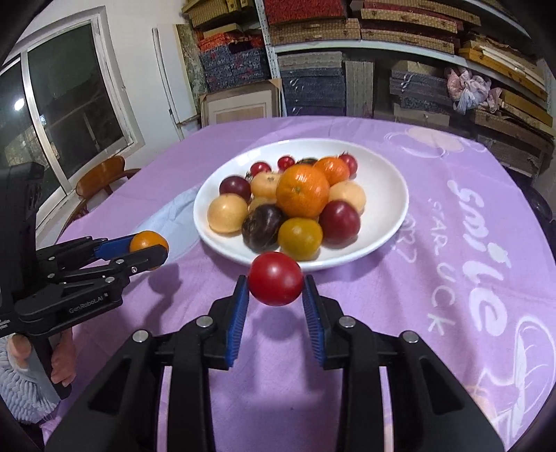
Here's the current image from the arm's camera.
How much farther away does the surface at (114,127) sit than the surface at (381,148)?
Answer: ~649 millimetres
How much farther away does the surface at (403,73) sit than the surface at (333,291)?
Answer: ~595 millimetres
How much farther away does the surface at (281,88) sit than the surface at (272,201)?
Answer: ~882 millimetres
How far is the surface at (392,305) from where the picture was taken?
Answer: ~153 millimetres
